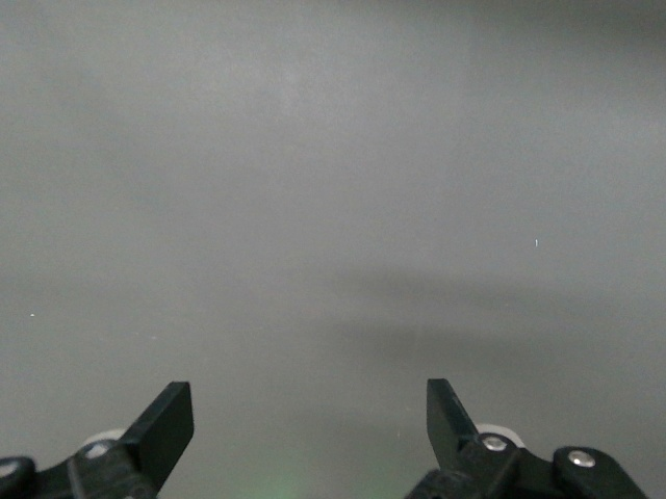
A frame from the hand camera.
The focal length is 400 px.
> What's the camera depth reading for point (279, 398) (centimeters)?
59.6 centimeters.
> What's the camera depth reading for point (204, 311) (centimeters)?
57.6 centimeters.
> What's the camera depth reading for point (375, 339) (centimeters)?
56.6 centimeters.
